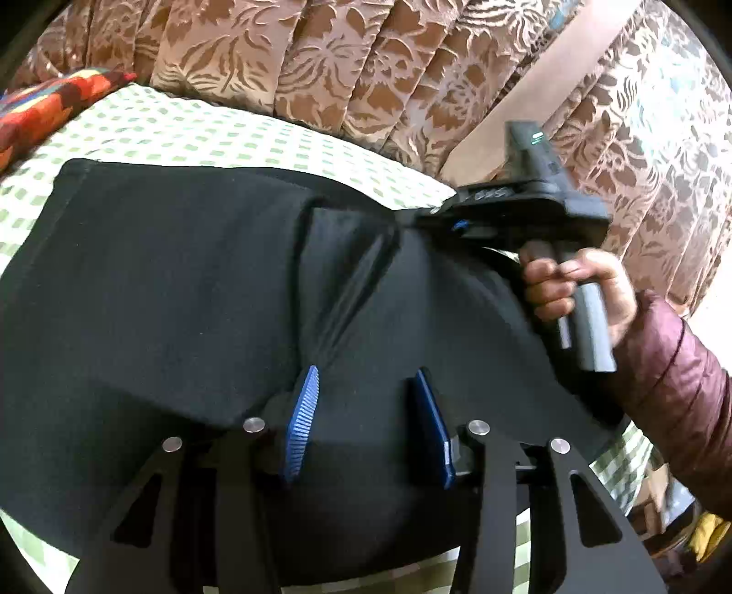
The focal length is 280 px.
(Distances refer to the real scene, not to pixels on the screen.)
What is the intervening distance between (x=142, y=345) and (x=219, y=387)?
37 millimetres

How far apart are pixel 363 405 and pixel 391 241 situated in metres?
0.108

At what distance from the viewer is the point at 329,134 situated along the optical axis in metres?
0.376

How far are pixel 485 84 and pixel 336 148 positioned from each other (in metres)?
0.253

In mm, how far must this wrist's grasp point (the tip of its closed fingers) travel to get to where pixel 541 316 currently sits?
150

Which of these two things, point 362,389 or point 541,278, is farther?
point 541,278

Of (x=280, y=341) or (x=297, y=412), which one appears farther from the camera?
(x=280, y=341)

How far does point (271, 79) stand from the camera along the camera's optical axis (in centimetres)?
28.1

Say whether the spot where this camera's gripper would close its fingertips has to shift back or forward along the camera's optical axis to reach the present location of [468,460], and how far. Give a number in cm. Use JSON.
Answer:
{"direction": "back", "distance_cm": 6.5}

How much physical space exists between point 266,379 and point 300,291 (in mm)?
46

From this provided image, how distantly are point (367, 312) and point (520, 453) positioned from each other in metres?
0.097

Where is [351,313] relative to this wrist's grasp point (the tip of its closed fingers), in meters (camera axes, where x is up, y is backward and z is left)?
(0.031, -0.006, 0.007)

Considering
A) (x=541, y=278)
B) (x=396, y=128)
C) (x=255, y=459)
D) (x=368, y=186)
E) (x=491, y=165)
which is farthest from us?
(x=491, y=165)

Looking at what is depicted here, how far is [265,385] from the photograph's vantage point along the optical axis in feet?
0.339

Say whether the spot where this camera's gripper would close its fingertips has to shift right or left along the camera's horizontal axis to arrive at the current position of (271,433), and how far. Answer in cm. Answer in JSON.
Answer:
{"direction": "left", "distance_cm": 2.7}

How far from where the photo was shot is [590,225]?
0.155 m

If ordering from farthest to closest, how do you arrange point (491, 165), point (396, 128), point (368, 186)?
point (491, 165)
point (396, 128)
point (368, 186)

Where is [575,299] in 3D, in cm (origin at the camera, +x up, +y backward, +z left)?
(0.4, -16.9, -15.6)

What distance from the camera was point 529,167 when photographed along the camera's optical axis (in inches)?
6.83

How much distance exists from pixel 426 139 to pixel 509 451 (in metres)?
0.468

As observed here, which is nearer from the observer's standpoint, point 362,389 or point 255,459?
point 255,459

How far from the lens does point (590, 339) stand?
15.8cm

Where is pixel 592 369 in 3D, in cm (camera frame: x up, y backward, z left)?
(-4.7, -15.4, -16.5)

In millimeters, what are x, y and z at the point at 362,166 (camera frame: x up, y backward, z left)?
(172, -317, 5)

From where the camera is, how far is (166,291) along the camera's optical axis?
100mm

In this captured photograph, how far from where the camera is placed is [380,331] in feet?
0.454

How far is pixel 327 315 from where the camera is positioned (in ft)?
0.431
